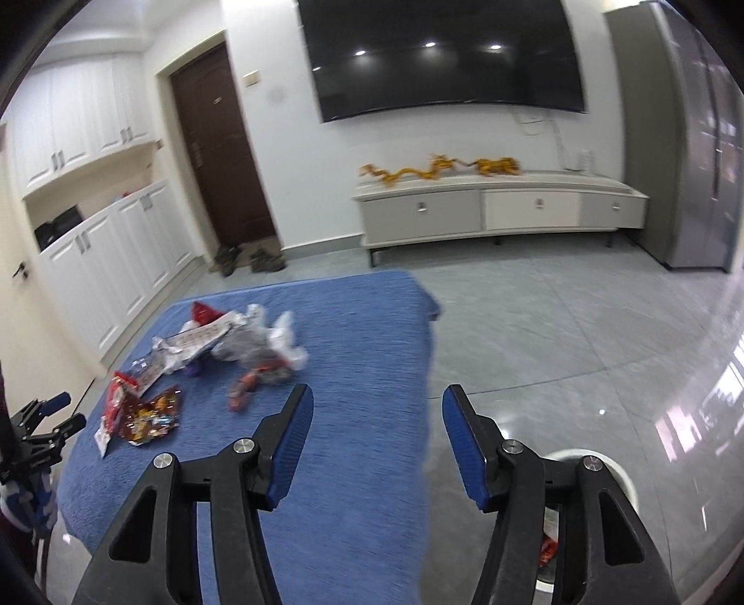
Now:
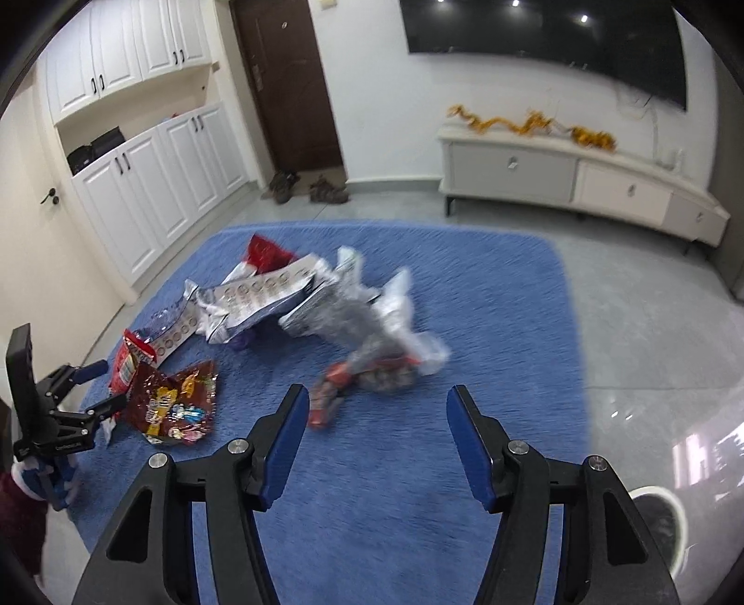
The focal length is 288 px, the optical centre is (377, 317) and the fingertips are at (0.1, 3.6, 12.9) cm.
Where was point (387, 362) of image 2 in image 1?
[273, 365]
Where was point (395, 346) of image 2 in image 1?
[279, 358]
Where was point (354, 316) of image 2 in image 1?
[258, 344]
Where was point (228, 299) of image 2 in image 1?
[182, 343]
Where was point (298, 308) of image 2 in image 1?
[222, 342]
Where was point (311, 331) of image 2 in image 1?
[234, 356]
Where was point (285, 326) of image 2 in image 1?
[216, 352]
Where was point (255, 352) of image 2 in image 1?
[202, 377]
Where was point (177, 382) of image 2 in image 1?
[153, 403]
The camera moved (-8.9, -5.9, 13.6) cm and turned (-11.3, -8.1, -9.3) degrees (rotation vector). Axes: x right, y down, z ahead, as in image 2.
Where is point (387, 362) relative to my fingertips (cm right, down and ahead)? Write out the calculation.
Match in image 1: (273, 365)
Lens distortion: too large to triangulate
Estimated depth ~ 21.3 cm
Right of the camera = (x - centre x) * depth / focal length = (387 - 377) * 21.3 / 288 = 0.7 cm
Down from the camera = (y - centre y) * depth / focal length = (362 - 317) * 21.3 / 288 = 3.3 cm
From the fingertips = (right, down, depth) - fingertips = (0.7, 3.3, 21.3) - (0.1, 3.6, 12.9) = (0.6, -0.3, 8.4) cm
Between the fingers? no
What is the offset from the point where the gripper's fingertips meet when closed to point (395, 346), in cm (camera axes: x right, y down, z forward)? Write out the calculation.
Match in image 1: (279, 358)
Lens distortion: too large to triangulate
Estimated depth ~ 21.3 cm
Right of the camera = (x - centre x) * depth / focal length = (395 - 377) * 21.3 / 288 = 1.3 cm
Down from the camera = (y - centre y) * depth / focal length = (346 - 317) * 21.3 / 288 = 2.1 cm
From the fingertips = (right, down, depth) - fingertips = (1.3, 2.1, 21.3) - (0.1, 3.6, 12.9) = (1.2, -1.5, 8.4) cm
Between the fingers? no
